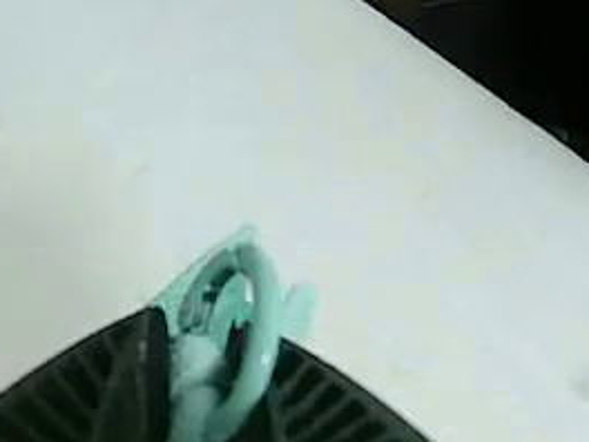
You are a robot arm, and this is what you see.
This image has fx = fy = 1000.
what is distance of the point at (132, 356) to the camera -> ~0.126 m.
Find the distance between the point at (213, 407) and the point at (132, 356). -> ~0.014 m.
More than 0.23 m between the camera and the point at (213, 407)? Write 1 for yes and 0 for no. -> 0
